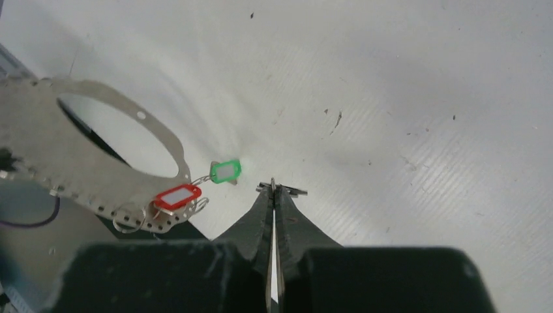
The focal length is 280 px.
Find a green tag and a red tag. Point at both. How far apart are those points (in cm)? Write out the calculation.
Green tag: at (225, 171), depth ≈ 34.5 cm
Red tag: at (177, 197), depth ≈ 25.7 cm
Offset in the image plane ≈ 3.4 cm
Depth offset = 34.5 - 25.7 = 8.8 cm
Straight-line distance = √(offset in the image plane² + depth offset²) = √(3.4² + 8.8²) = 9.4 cm
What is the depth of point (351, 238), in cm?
31.3
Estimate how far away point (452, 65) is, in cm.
25.7
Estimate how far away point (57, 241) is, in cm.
52.8
